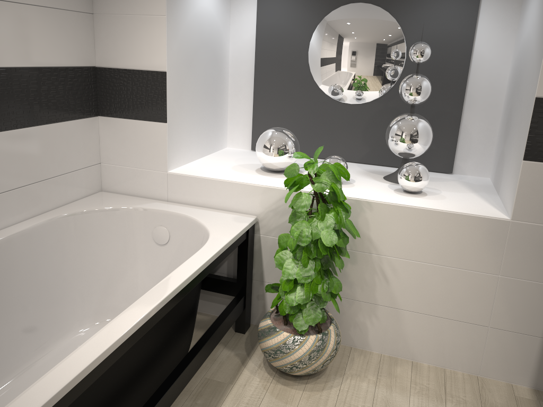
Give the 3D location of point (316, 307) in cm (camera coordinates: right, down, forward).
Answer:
(21, 56, 220)

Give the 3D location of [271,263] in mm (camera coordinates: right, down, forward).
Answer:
(-1, 416, 2606)

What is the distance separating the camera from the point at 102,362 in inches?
54.6

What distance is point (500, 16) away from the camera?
2.70 m

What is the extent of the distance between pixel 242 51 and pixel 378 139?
1.11m

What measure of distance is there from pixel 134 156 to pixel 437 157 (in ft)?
6.11

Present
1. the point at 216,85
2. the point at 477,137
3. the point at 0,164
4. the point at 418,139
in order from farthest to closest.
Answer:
the point at 216,85 > the point at 477,137 > the point at 418,139 > the point at 0,164

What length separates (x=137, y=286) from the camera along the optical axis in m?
2.66

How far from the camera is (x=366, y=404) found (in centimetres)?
215

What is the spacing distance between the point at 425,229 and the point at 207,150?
4.97 feet

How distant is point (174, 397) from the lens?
74.6 inches

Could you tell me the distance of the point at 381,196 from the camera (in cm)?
242

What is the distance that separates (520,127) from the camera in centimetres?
222

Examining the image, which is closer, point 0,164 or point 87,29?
point 0,164

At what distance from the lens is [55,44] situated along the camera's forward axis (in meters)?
2.35

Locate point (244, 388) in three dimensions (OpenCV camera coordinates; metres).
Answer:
(-0.13, 0.95, 2.22)

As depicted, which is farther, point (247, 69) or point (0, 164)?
point (247, 69)

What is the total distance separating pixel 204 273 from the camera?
201 centimetres

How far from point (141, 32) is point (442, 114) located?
1.84 metres

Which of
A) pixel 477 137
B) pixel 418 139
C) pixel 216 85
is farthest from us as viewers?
pixel 216 85

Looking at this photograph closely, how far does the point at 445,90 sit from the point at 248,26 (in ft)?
4.44

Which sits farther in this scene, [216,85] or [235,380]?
[216,85]

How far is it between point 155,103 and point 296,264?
119 centimetres
